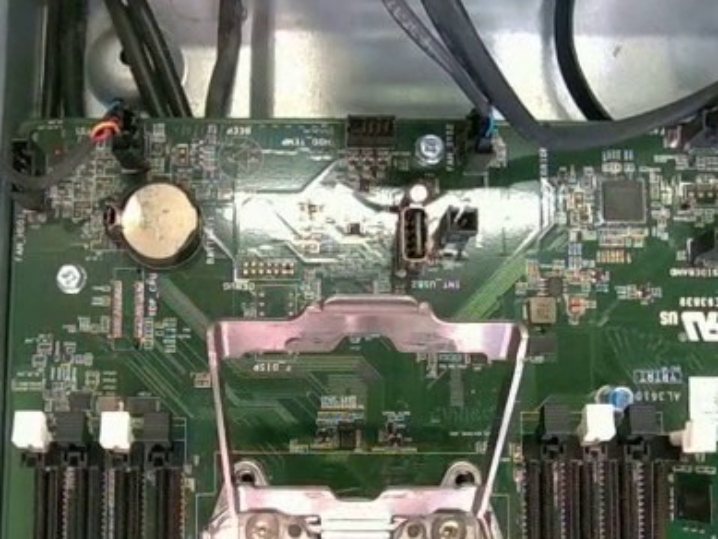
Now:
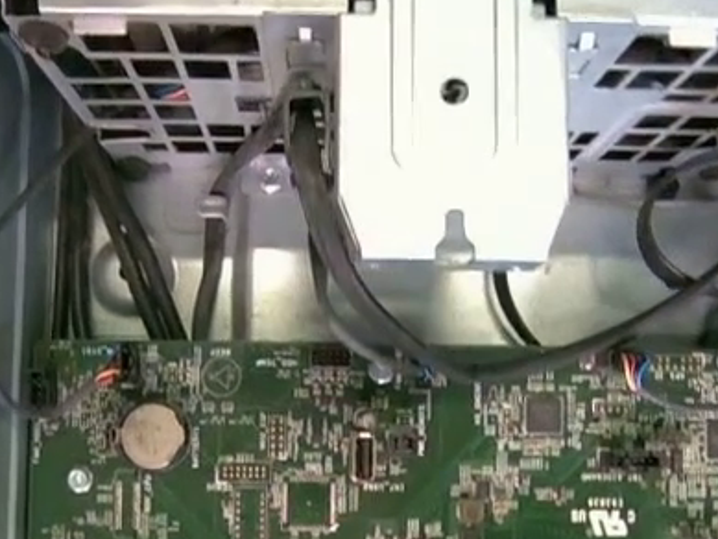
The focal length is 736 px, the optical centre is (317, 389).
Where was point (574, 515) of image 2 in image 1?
[664, 317]
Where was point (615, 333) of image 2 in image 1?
[709, 91]
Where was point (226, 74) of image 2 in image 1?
out of view
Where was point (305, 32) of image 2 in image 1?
out of view
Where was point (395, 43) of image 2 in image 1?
out of view
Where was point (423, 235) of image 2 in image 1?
out of view
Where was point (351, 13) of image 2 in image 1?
out of view
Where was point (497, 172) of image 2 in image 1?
out of view
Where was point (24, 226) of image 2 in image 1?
out of view
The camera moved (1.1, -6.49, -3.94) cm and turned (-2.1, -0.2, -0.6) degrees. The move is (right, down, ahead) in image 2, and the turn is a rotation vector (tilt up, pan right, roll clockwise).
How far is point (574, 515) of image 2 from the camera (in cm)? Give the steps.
Same point in image 1: (664, 317)
Lens distortion: small
Without the rotation = (664, 317) rotated by (2.1, 0.2, 0.6) degrees = (669, 293)
Disparity in y = 293 - 515 = -222 px
Pixels from centre = 293 - 389 = -96 px
Depth = (focal length * move down - pixels from centre * move ahead) / disparity = (736 * (-6.49) - (-96) * (-3.94)) / (-222) = (-4776.64 - 378.24) / (-222) = -5154.88 / (-222) = 23.2 cm
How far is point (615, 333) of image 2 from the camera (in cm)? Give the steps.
Same point in image 1: (709, 91)
Lens distortion: small
Without the rotation = (709, 91) rotated by (2.1, 0.2, 0.6) degrees = (722, 63)
Disparity in y = 63 - 333 = -270 px
Pixels from centre = 63 - 389 = -326 px
Depth = (focal length * move down - pixels from centre * move ahead) / disparity = (736 * (-6.49) - (-326) * (-3.94)) / (-270) = (-4776.64 - 1284.44) / (-270) = -6061.08 / (-270) = 22.4 cm
